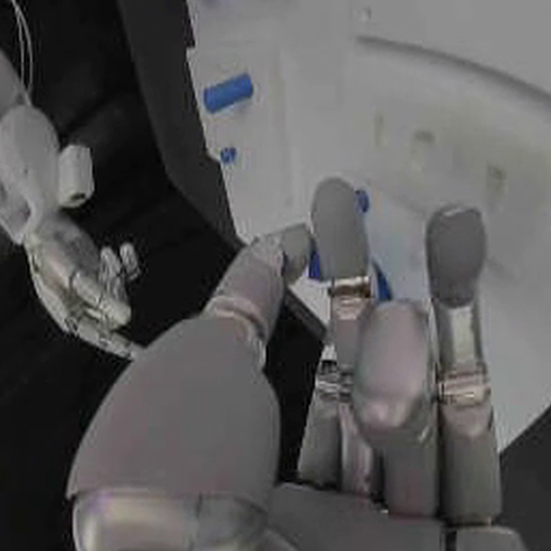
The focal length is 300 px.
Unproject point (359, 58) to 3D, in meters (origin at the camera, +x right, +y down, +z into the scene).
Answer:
(0.044, -0.095, 0.142)

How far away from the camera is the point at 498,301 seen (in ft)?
0.452

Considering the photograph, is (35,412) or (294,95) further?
(35,412)

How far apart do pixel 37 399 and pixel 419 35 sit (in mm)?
1137

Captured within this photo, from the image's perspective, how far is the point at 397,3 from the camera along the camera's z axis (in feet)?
0.350

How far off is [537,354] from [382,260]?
0.113 m

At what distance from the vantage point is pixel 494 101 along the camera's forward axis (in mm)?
94

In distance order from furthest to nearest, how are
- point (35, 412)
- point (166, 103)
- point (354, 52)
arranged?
point (35, 412) → point (166, 103) → point (354, 52)

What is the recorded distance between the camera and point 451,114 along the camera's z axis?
0.112 meters

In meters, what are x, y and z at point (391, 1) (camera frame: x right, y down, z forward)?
(0.051, -0.102, 0.109)

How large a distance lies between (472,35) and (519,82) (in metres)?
0.024

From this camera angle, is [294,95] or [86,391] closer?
[294,95]

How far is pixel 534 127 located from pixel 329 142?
0.421 ft

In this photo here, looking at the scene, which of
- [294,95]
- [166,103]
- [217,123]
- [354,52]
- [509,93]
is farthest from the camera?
[166,103]

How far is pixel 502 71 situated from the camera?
0.083 metres

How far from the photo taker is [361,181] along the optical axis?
0.185 meters

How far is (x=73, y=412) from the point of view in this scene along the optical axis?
706 millimetres

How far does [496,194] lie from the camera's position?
0.108m

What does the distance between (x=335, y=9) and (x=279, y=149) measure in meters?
0.103

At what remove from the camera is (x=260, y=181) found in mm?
283

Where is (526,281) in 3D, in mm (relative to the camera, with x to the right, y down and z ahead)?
(128, -1, 118)

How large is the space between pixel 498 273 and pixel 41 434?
3.457 feet

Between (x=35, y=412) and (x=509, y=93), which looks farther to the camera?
(x=35, y=412)
